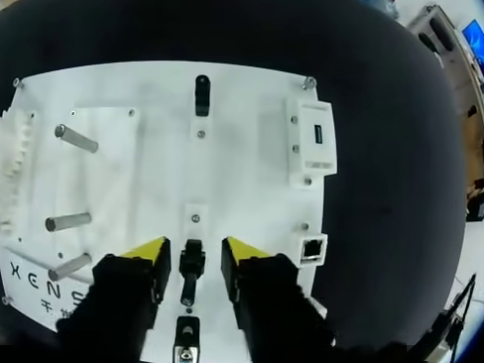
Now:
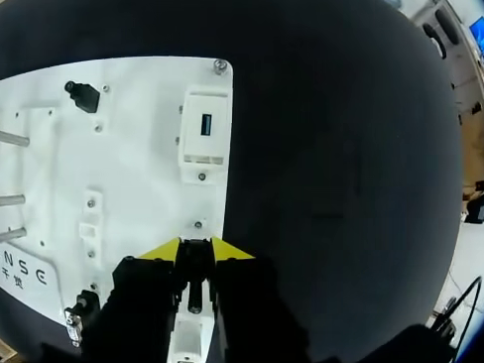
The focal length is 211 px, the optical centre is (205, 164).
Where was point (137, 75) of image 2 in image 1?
[233, 83]
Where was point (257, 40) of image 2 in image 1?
[325, 60]
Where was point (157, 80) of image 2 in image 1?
[255, 90]
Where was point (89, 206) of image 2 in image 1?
[194, 221]
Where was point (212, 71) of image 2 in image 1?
[301, 87]
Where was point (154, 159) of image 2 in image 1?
[263, 166]
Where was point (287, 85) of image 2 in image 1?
[352, 102]
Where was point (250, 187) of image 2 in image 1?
[337, 189]
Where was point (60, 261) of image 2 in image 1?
hidden
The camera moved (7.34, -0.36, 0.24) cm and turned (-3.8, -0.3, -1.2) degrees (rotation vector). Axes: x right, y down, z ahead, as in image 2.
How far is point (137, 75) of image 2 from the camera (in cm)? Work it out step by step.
In image 1: (233, 83)
Lens distortion: too large to triangulate
Depth by eye ≈ 14.1 cm
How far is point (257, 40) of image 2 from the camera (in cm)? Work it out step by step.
In image 1: (325, 60)
Lens distortion: too large to triangulate
Depth by eye ≈ 14.8 cm
